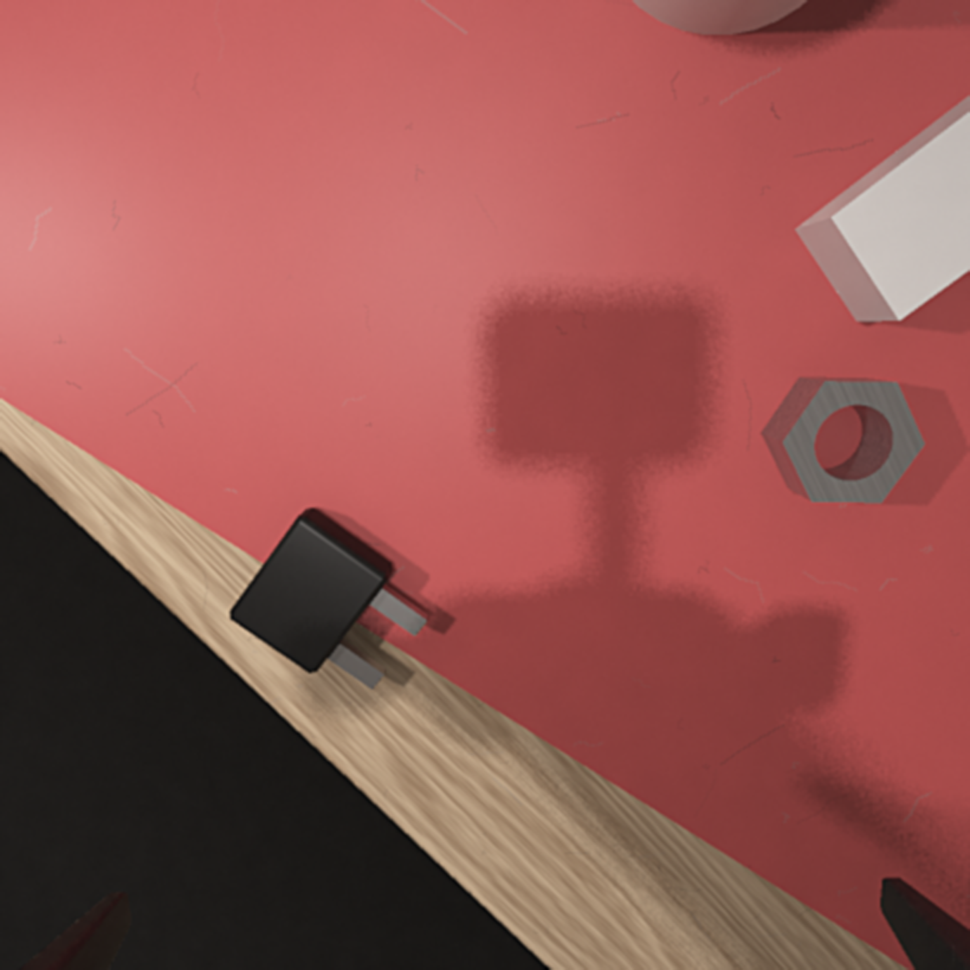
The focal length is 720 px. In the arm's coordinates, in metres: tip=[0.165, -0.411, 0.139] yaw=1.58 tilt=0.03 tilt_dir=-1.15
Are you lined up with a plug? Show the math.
Plug: pixel (321, 598)
Going straight down, the gripper lands at: (505, 593)
Error right in the image ≈ -0.053 m
Error up in the image ≈ 0.004 m
Image right, in the arm's axes = (cos(yaw), sin(yaw)) = (cos(1.58), sin(1.58)) = (-0.009, 1.000)
Image up, in the arm's axes = (-sin(yaw), cos(yaw)) = (-1.000, -0.009)
Move = error right · image right + error up · image up = -0.053 · (-0.009, 1.000) + 0.004 · (-1.000, -0.009) = (-0.004, -0.053) m
Goal = tip + move = (0.165, -0.411) + (-0.004, -0.053) = (0.161, -0.464) m
Length of the move = √((-0.004)² + (-0.053)²) = 0.053 m
Lined up (within 0.02 m)? 0.053 ≥ 0.02, so no
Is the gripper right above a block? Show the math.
Block: pixel (899, 224)
Going straight down, the gripper lands at: (505, 593)
Error right in the image ≈ 0.096 m
Error up in the image ≈ 0.100 m
Image right, in the arm's axes = (cos(yaw), sin(yaw)) = (cos(1.58), sin(1.58)) = (-0.009, 1.000)
Image up, in the arm's axes = (-sin(yaw), cos(yaw)) = (-1.000, -0.009)
Move = error right · image right + error up · image up = 0.096 · (-0.009, 1.000) + 0.100 · (-1.000, -0.009) = (-0.101, 0.095) m
Goal = tip + move = (0.165, -0.411) + (-0.101, 0.095) = (0.064, -0.316) m
Length of the move = √((-0.101)² + 0.095²) = 0.139 m
Lined up (within 0.02 m)? 0.139 ≥ 0.02, so no
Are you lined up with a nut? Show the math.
Nut: pixel (872, 454)
Going straight down, the gripper lands at: (505, 593)
Error right in the image ≈ 0.101 m
Error up in the image ≈ 0.042 m
Image right, in the arm's axes = (cos(yaw), sin(yaw)) = (cos(1.58), sin(1.58)) = (-0.009, 1.000)
Image up, in the arm's axes = (-sin(yaw), cos(yaw)) = (-1.000, -0.009)
Move = error right · image right + error up · image up = 0.101 · (-0.009, 1.000) + 0.042 · (-1.000, -0.009) = (-0.043, 0.101) m
Goal = tip + move = (0.165, -0.411) + (-0.043, 0.101) = (0.122, -0.310) m
Length of the move = √((-0.043)² + 0.101²) = 0.110 m
Lined up (within 0.02 m)? 0.110 ≥ 0.02, so no
